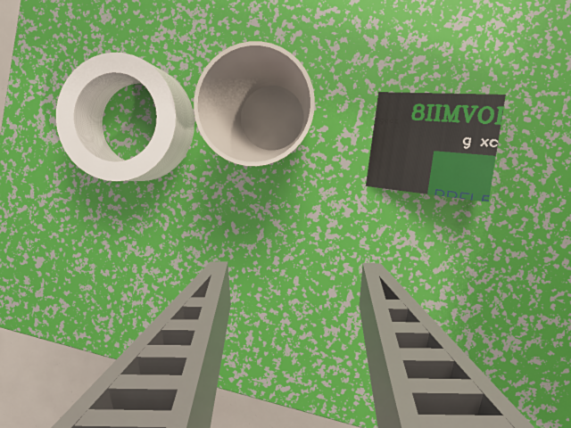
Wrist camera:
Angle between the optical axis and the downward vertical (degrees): 9
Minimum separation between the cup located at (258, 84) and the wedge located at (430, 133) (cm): 6
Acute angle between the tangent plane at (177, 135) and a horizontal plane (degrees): 88
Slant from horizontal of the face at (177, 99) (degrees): 89
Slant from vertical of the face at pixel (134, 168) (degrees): 90
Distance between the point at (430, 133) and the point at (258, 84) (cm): 15
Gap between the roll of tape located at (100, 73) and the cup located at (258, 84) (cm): 3
